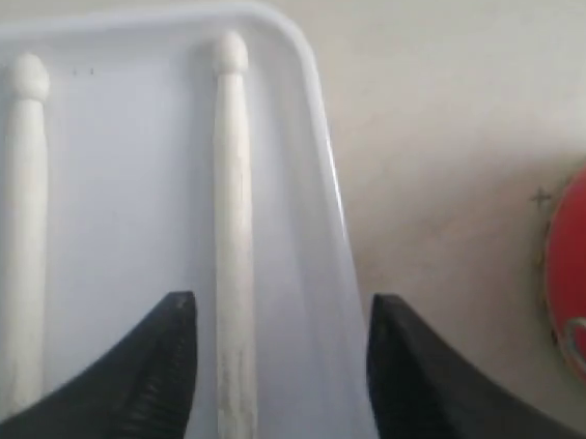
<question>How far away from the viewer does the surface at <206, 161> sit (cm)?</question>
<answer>Its depth is about 20.4 centimeters.</answer>
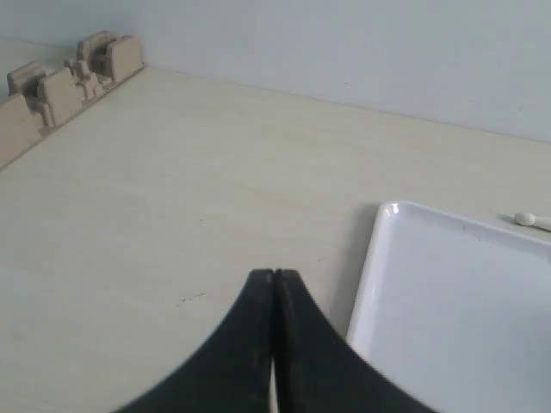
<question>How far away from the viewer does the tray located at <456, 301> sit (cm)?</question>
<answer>Its depth is about 36.3 centimeters.</answer>
